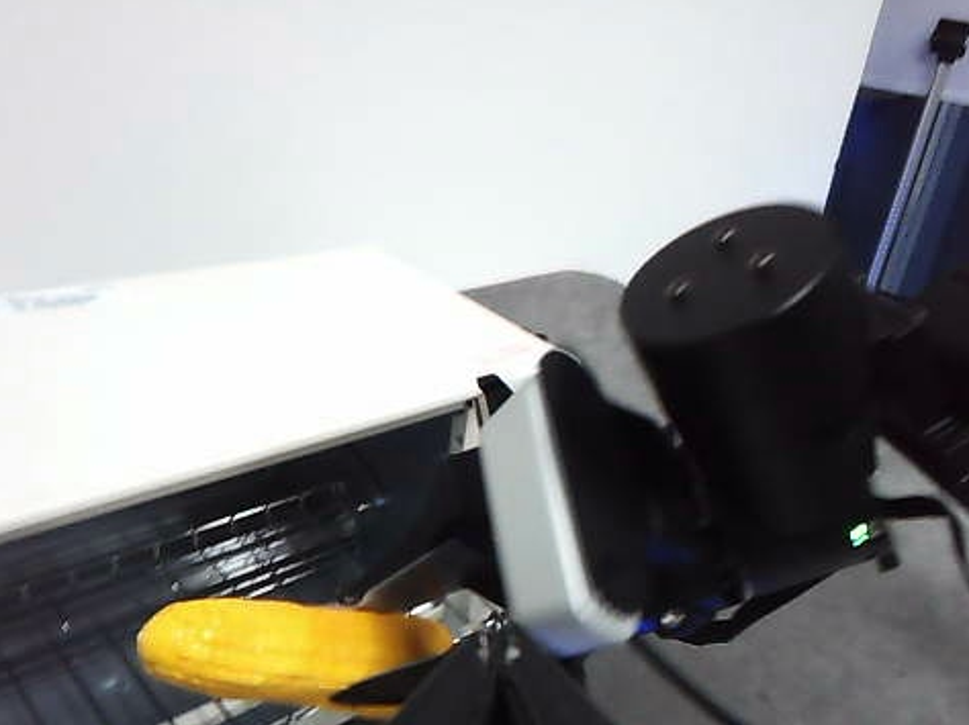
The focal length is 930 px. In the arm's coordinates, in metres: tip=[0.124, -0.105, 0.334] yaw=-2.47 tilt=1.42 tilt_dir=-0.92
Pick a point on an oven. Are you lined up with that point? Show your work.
Oven: pixel (137, 384)
Going straight down, the gripper lands: below the picture
Error right in the picture ≈ -0.151 m
Error up in the picture ≈ 0.291 m
Picture right, in the arm's axes = (cos(yaw), sin(yaw)) = (cos(-2.47), sin(-2.47)) = (-0.783, -0.622)
Picture up, in the arm's axes = (-sin(yaw), cos(yaw)) = (0.622, -0.783)
Move = error right × picture right + error up × picture up = -0.151 × (-0.783, -0.622) + 0.291 × (0.622, -0.783) = (0.299, -0.134) m
New position = tip + move = (0.124, -0.105) + (0.299, -0.134) = (0.423, -0.239) m
Distance to move = √(0.299² + (-0.134)²) = 0.328 m
Lined up (within 0.02 m)? 0.328 ≥ 0.02, so no
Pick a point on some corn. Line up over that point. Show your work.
Corn: pixel (289, 650)
Going straight down, the gripper lands: below the picture
Error right in the picture ≈ -0.050 m
Error up in the picture ≈ 0.120 m
Picture right, in the arm's axes = (cos(yaw), sin(yaw)) = (cos(-2.47), sin(-2.47)) = (-0.783, -0.622)
Picture up, in the arm's axes = (-sin(yaw), cos(yaw)) = (0.622, -0.783)
Move = error right × picture right + error up × picture up = -0.050 × (-0.783, -0.622) + 0.120 × (0.622, -0.783) = (0.114, -0.063) m
New position = tip + move = (0.124, -0.105) + (0.114, -0.063) = (0.238, -0.168) m
Distance to move = √(0.114² + (-0.063)²) = 0.130 m
Lined up to begin with (within 0.02 m)? 0.130 ≥ 0.02, so no
